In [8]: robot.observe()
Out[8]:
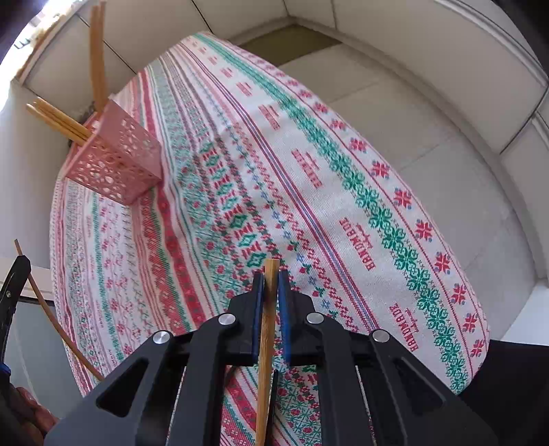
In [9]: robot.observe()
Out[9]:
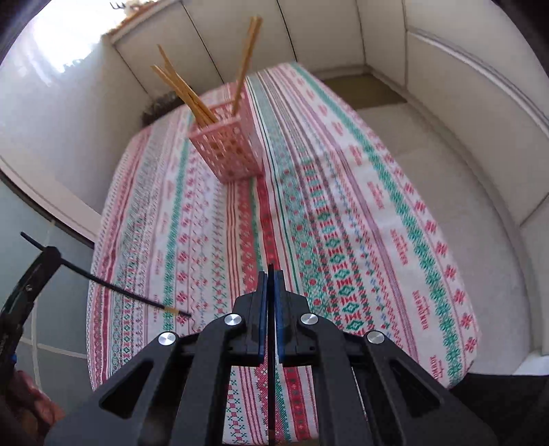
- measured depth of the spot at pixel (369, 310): 17.2 cm
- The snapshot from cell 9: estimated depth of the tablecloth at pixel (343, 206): 23.3 cm
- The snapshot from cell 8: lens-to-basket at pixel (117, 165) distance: 16.0 cm
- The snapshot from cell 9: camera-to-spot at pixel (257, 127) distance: 36.4 cm
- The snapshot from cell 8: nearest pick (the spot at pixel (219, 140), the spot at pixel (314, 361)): the spot at pixel (314, 361)
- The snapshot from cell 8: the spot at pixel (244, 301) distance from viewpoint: 9.2 cm
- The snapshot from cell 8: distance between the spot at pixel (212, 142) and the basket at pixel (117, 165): 10.2 cm
